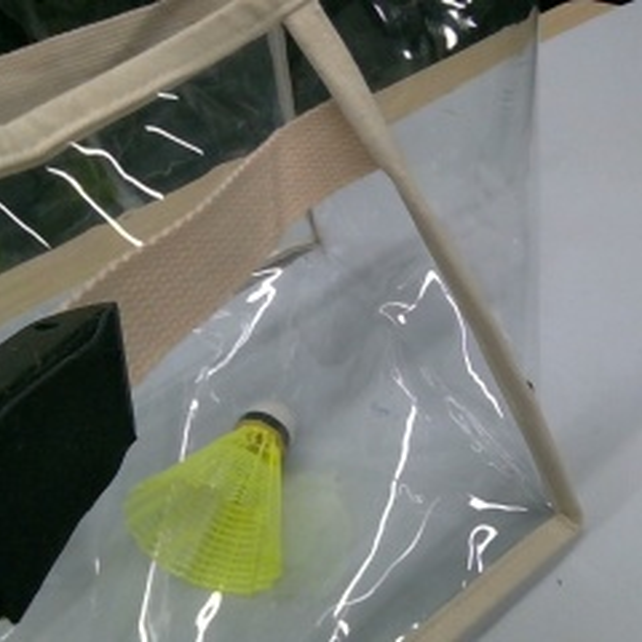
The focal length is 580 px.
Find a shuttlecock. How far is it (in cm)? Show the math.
Pixel: (215, 509)
Opposite edges: (203, 586), (206, 444)
Size in the image = sqrt((206 - 203)^2 + (586 - 444)^2) = 142 px
Physical size ≈ 5.8 cm
Distance from the camera = focal length * physical size / size in the image = 580 * 5.8 / 142 = 23.7 cm
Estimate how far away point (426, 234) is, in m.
0.175
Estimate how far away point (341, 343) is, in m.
0.316
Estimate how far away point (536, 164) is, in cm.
40.8
